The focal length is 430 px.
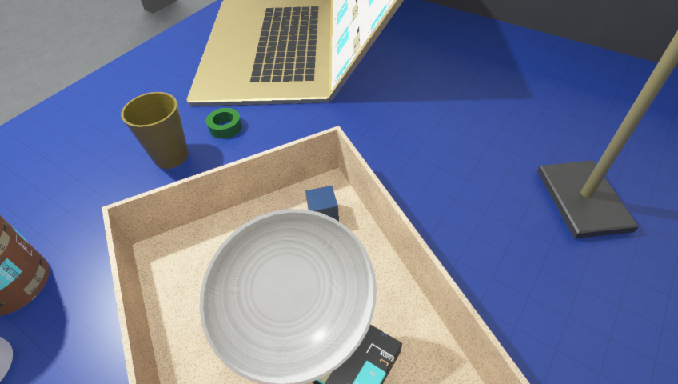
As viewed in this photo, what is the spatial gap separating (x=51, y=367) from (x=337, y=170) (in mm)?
403

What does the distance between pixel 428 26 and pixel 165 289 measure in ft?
2.277

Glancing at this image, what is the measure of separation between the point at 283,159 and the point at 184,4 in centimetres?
228.3

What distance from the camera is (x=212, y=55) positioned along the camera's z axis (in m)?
0.807

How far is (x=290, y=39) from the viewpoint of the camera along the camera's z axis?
83.2 centimetres

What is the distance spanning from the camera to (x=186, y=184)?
51.9 centimetres

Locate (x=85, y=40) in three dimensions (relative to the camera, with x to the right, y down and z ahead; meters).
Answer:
(-1.298, -0.777, 2.223)

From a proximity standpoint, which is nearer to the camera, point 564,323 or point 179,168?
point 564,323

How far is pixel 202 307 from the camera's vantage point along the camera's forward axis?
0.355 meters

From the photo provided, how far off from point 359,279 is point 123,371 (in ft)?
0.869

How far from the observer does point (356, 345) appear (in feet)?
1.290

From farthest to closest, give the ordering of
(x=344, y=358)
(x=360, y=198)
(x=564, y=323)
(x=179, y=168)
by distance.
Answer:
(x=179, y=168)
(x=360, y=198)
(x=564, y=323)
(x=344, y=358)

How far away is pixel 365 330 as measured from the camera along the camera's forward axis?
395mm

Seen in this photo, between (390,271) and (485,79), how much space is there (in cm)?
42.3

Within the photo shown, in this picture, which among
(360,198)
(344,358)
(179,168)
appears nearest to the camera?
(344,358)

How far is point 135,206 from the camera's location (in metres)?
0.508

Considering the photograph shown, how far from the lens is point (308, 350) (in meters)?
0.407

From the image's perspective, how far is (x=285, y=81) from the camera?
746 mm

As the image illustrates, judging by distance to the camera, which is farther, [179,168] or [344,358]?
[179,168]

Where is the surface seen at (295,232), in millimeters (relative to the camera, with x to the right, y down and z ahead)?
(-41, 38, 406)

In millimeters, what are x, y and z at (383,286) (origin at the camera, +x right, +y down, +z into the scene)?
(51, 109, 497)

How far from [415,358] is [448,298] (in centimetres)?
7.3
